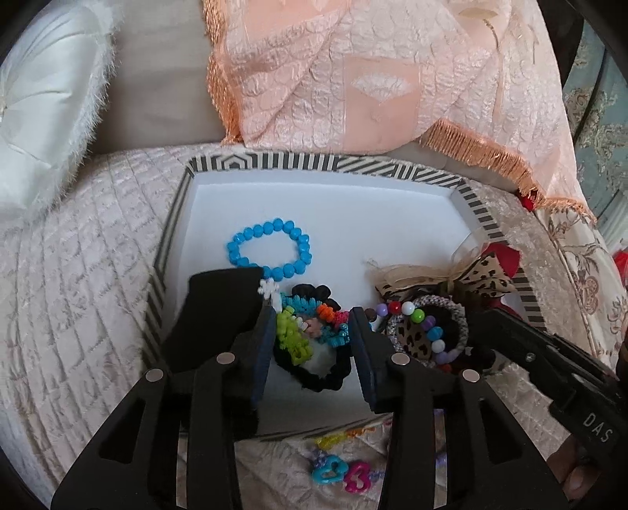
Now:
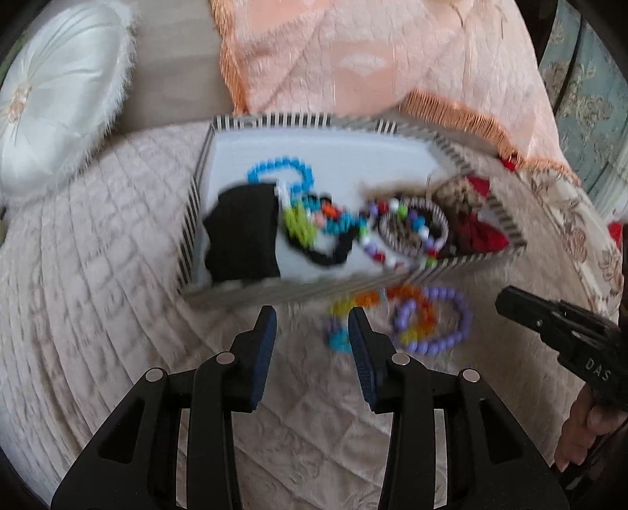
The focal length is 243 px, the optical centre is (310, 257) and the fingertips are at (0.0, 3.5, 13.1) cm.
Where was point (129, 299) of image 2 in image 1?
[101, 393]
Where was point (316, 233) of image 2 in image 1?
[308, 347]
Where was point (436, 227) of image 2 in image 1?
[454, 331]
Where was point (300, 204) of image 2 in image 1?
[289, 307]
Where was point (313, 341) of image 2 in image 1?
[295, 469]
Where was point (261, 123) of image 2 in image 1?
[250, 165]
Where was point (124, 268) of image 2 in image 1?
[93, 350]
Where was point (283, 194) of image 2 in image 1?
[270, 292]
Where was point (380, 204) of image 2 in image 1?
[391, 304]
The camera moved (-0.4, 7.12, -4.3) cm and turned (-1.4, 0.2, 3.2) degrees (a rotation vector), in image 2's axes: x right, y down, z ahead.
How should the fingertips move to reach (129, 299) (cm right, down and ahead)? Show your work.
Same point in image 1: (101, 393)
Lens distortion: too large to triangulate
Estimated depth ≈ 14.7 cm
Right of the camera ≈ -14.0 cm
Down from the camera ≈ 3.3 cm
From the fingertips = (right, down, depth) - fingertips = (-14.0, 3.3, 14.7) - (0.0, 3.5, 13.1) = (-14.0, -0.2, 1.6) cm
Would closing now pinch that exact spot? no
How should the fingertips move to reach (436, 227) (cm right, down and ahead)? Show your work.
Same point in image 1: (454, 331)
Lens distortion: too large to triangulate
Estimated depth ≈ 19.0 cm
Right of the camera ≈ 11.0 cm
Down from the camera ≈ -2.6 cm
From the fingertips = (right, down, depth) - fingertips = (11.0, -2.6, 19.0) - (0.0, 3.5, 13.1) = (11.0, -6.1, 5.9) cm
Would closing now pinch that exact spot? no
